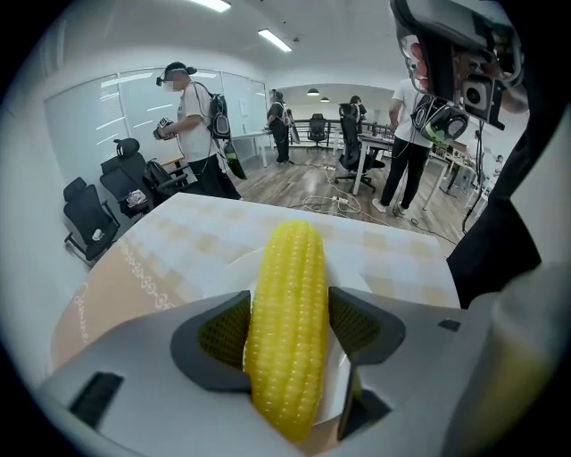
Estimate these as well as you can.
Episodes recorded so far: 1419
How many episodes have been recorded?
1419 episodes have been recorded so far.
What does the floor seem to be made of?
Wood or wood-look planks
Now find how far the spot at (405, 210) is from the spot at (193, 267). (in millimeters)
2054
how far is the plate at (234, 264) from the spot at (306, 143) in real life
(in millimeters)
5059
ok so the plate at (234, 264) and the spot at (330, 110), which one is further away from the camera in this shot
spot at (330, 110)
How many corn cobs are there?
One corn cob
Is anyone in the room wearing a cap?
Yes, a person on the left is wearing a dark cap.
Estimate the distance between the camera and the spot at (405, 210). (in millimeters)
1379
